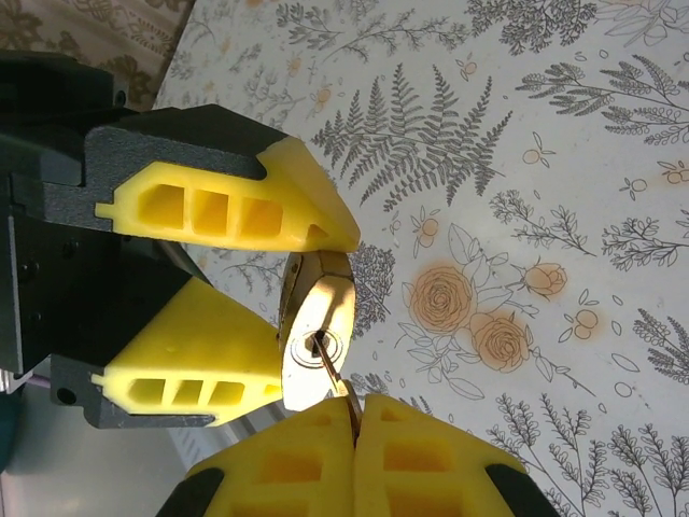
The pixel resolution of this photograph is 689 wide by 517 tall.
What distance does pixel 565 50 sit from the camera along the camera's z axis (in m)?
0.22

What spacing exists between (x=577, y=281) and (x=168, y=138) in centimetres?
18.4

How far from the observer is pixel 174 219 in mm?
104

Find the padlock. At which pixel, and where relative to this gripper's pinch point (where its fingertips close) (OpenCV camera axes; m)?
(318,334), offset (-0.009, -0.015, 0.020)

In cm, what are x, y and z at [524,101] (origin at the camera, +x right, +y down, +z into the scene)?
(9.7, -8.5, 22.8)

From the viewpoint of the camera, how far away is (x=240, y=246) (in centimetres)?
11.0

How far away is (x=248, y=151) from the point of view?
0.10 metres

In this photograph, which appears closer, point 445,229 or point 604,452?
point 604,452

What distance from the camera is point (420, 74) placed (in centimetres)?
27.8

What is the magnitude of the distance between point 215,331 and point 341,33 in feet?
0.94

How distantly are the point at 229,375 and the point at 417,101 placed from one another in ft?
0.71

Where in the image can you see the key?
(342, 390)

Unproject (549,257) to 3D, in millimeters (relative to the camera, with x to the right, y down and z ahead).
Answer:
(100, 0, 206)

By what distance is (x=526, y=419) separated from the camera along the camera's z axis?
0.20 meters

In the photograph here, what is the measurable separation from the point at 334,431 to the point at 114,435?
1.621 feet

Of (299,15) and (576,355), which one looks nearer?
(576,355)

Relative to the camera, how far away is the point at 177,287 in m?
0.16

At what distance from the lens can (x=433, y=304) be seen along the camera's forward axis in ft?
0.80

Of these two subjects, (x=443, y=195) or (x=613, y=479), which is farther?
(x=443, y=195)
